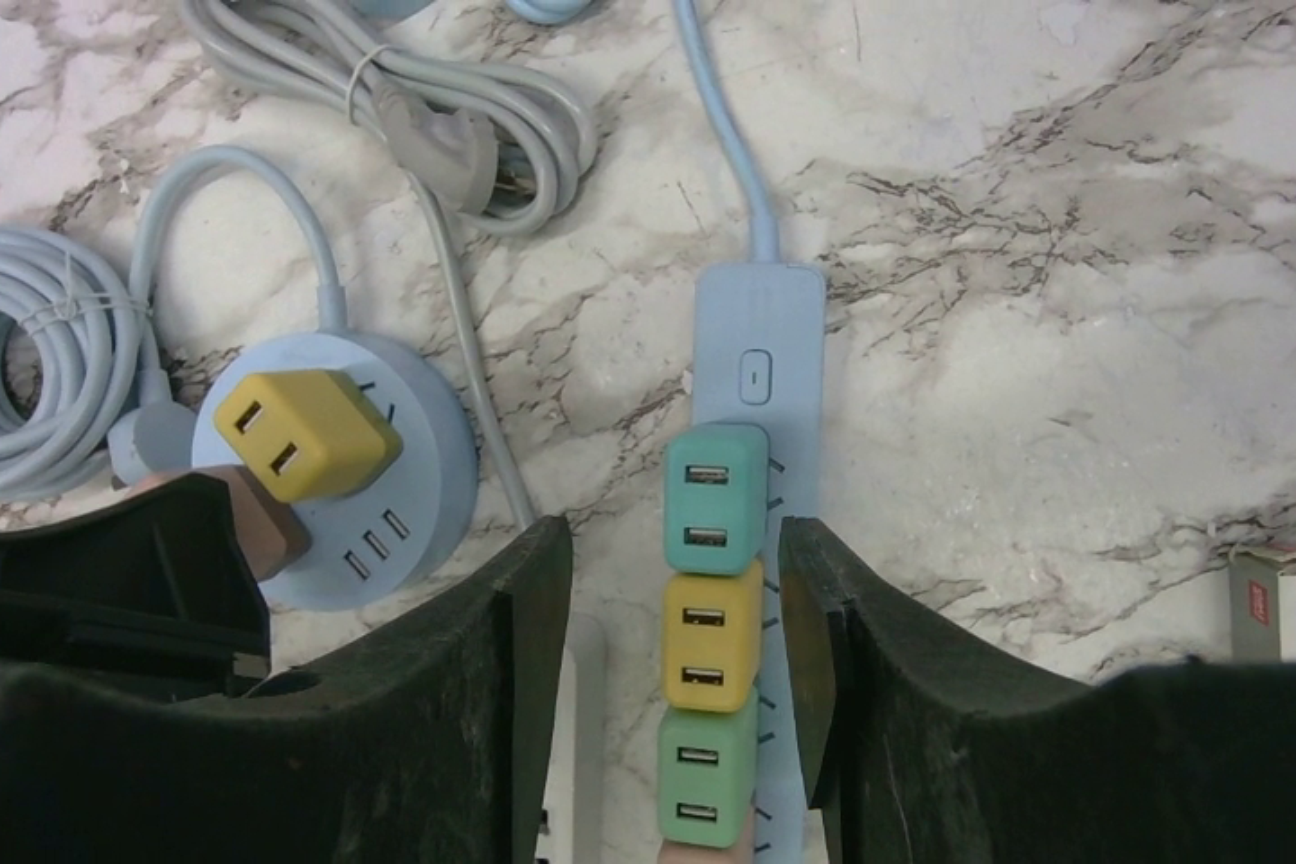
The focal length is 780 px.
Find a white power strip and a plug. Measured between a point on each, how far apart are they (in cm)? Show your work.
White power strip: pixel (571, 792), depth: about 28.7 cm
Plug: pixel (710, 665), depth: about 22.7 cm
Gap in the image plane: about 8.3 cm
Depth gap = 28.7 - 22.7 = 6.0 cm
Total distance = sqrt(gap in the image plane^2 + depth gap^2) = sqrt(8.3^2 + 6.0^2) = 10.2 cm
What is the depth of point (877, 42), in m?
0.273
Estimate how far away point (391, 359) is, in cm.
29.3
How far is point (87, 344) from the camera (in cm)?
30.5
